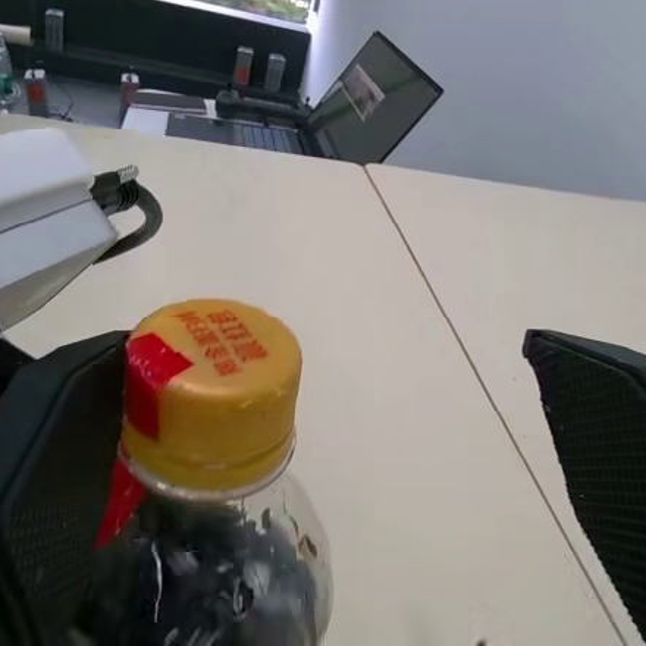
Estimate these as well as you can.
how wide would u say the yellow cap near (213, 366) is 2.7 centimetres
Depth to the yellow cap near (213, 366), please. 9.1 centimetres
